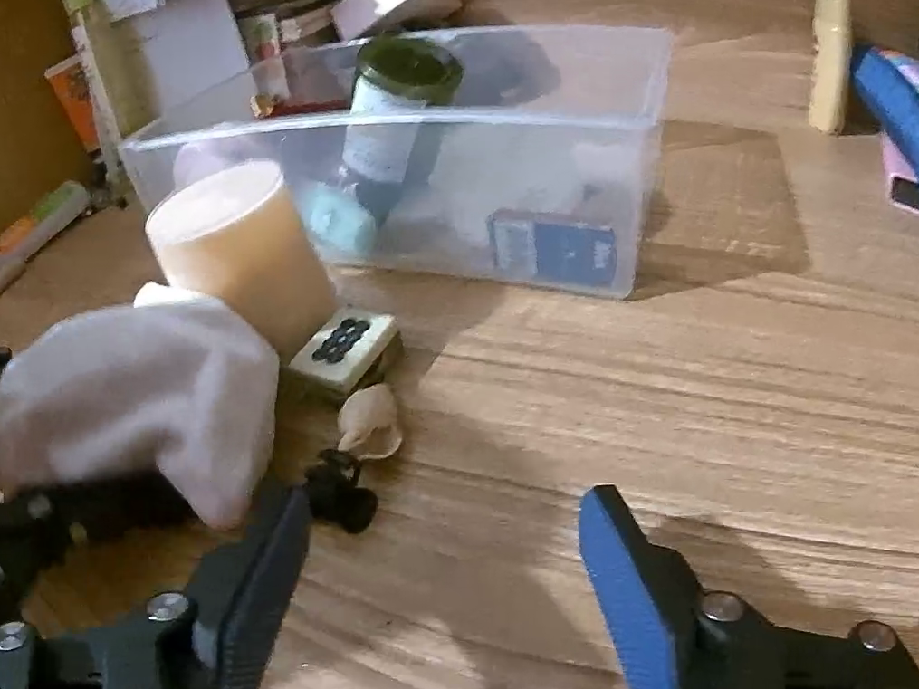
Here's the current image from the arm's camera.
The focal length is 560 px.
Guess how far the shell is from the lens. No need to be exact. Tell me briefly. Answer: 0.16 m.
Can I get the width of the shell? No need to be exact. Tell me briefly. Answer: Around 0.02 m, I'd say.
For this image, determine the depth of the green jar. No need to be exact. Tell me briefly. Answer: The depth is 0.18 m.
